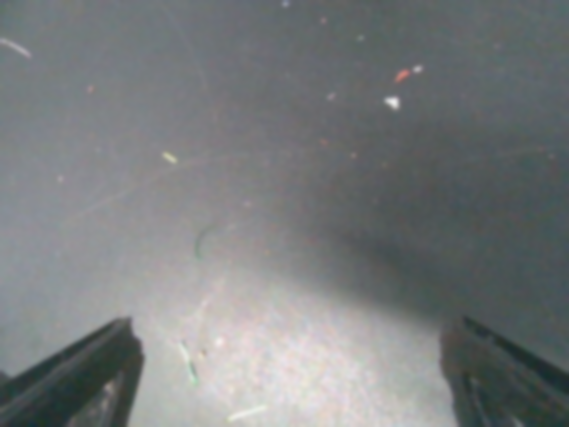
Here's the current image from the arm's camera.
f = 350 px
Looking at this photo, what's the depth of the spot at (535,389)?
The distance from the camera to the spot at (535,389) is 2.4 inches.
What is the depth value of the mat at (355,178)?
The z-distance from the camera to the mat at (355,178) is 6.5 inches.
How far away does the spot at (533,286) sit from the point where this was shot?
The scene depth at the spot at (533,286) is 5.4 inches.
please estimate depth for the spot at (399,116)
The distance between the camera and the spot at (399,116) comes out to 6.3 inches.
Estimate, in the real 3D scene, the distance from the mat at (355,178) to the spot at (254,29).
The mat at (355,178) and the spot at (254,29) sit about 3.9 inches from each other.
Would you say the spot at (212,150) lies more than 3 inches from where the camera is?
Yes
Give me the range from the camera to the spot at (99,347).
The estimated depth of the spot at (99,347) from the camera is 3.0 inches.
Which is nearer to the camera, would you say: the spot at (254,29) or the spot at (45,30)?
Of the spot at (254,29) and the spot at (45,30), the one in front from the camera's view is the spot at (254,29).
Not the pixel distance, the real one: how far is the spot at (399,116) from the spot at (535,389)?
The segment joining the spot at (399,116) and the spot at (535,389) has a length of 4.9 inches.
